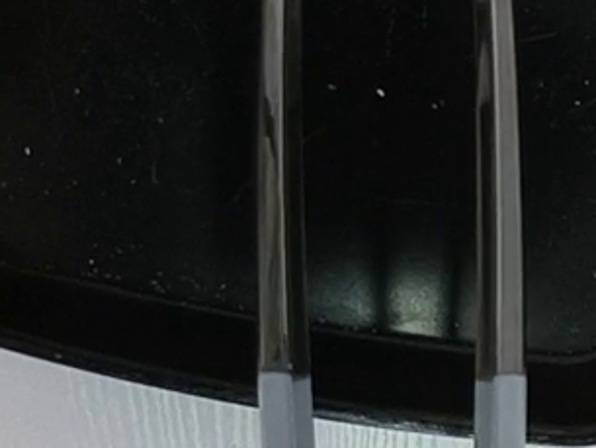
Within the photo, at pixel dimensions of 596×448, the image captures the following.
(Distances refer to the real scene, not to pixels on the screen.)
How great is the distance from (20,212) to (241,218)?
70 mm

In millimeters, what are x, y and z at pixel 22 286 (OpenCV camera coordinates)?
(-84, 19, 193)

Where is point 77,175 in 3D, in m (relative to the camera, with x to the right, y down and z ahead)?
(-0.064, -0.013, 0.187)

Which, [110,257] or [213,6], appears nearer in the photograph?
[213,6]

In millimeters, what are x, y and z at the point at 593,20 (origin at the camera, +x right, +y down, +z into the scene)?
(75, -52, 154)

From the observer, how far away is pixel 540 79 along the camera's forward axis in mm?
160

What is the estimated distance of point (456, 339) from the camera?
180 mm

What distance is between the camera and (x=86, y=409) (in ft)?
0.680

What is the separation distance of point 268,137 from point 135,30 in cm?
4.8

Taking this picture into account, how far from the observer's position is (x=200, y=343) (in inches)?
7.05

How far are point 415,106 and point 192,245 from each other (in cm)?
7.2

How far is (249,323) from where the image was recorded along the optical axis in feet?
0.606

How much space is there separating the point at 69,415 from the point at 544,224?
160 mm

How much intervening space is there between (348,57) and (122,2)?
0.065 metres

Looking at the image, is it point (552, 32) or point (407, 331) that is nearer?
point (552, 32)

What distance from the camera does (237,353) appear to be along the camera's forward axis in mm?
176

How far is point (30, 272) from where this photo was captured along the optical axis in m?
0.195

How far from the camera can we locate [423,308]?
0.587ft

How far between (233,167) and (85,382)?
8.7 cm

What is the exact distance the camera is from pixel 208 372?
0.171m

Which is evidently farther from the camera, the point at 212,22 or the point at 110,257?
the point at 110,257
